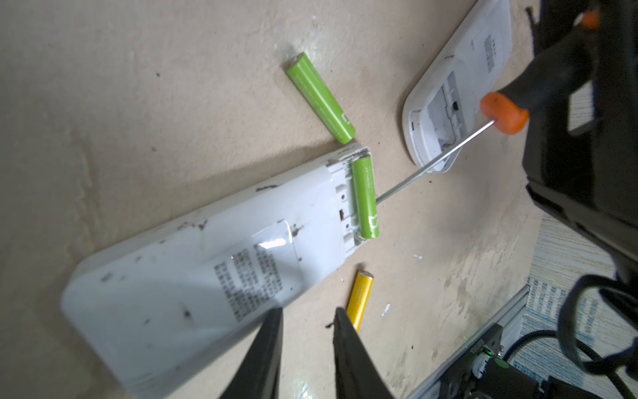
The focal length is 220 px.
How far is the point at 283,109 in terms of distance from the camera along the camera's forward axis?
3.93 inches

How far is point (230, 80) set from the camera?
8.6cm

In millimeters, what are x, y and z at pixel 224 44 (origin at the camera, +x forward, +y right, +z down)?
(82, -30, -51)

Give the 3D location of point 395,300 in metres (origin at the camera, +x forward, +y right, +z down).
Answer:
(0.181, 0.073, 0.082)

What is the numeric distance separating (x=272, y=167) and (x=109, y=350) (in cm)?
7.8

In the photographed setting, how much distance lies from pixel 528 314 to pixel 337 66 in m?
0.707

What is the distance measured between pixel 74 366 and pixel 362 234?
0.121 metres

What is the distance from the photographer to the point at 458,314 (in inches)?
10.64

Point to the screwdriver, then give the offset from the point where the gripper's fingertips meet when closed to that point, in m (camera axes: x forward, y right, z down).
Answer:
(504, 112), offset (-0.004, 0.081, -0.081)

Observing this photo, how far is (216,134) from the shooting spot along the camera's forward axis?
8.6 centimetres

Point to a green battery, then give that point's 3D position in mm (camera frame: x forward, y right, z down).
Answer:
[364,197], at (112, 29, 2)

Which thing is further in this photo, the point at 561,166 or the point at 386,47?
the point at 386,47

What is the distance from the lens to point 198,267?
7.4 centimetres

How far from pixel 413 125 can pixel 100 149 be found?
0.148 m

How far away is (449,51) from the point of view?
5.76 inches

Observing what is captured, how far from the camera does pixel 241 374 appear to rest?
6.5 centimetres

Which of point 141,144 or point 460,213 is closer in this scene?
point 141,144

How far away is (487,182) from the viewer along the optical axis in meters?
0.252

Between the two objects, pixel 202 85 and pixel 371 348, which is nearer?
pixel 202 85

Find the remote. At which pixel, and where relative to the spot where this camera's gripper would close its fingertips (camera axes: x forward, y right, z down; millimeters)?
[207,262], offset (-19, -32, -29)
